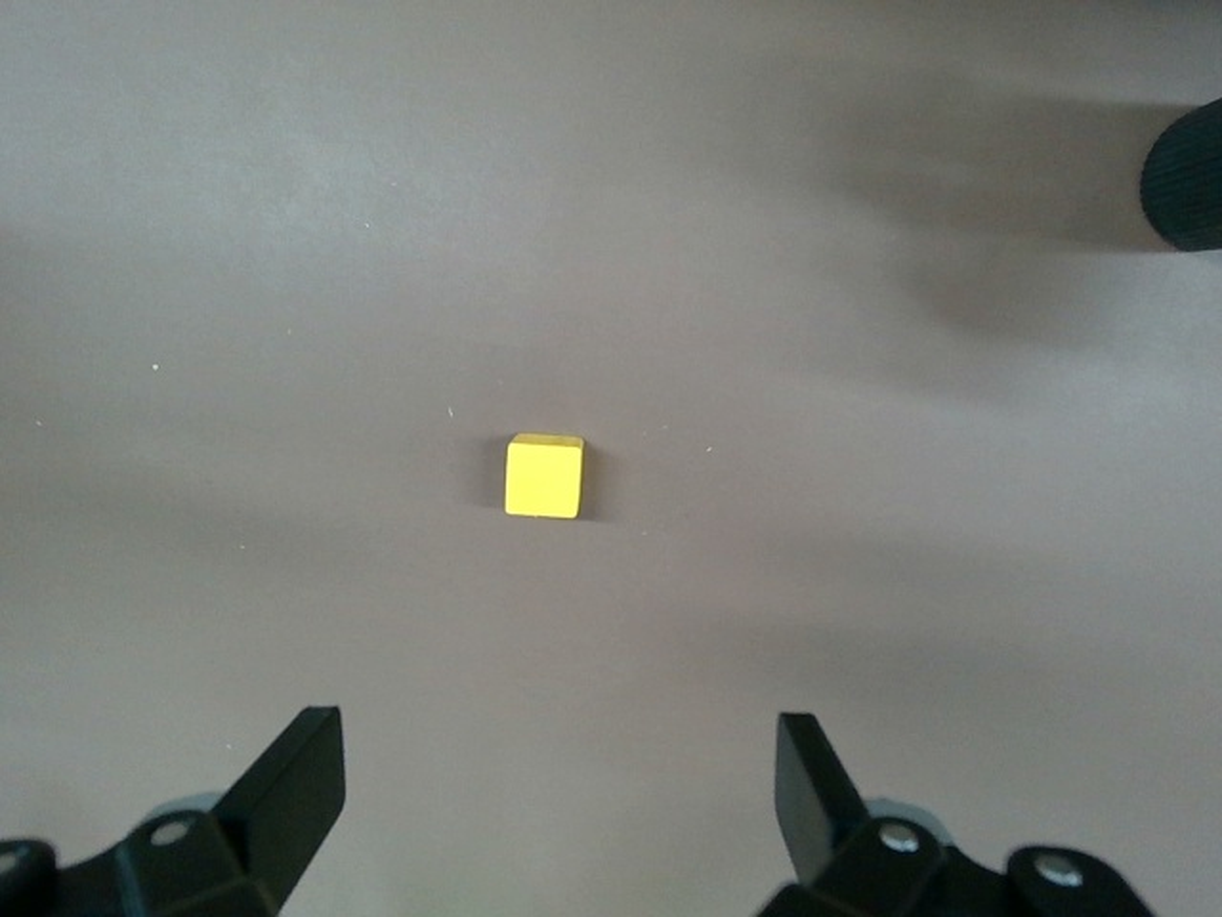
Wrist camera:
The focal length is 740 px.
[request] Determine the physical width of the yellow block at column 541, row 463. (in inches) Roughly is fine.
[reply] around 2 inches
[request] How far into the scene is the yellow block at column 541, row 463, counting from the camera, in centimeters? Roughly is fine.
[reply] around 50 centimeters
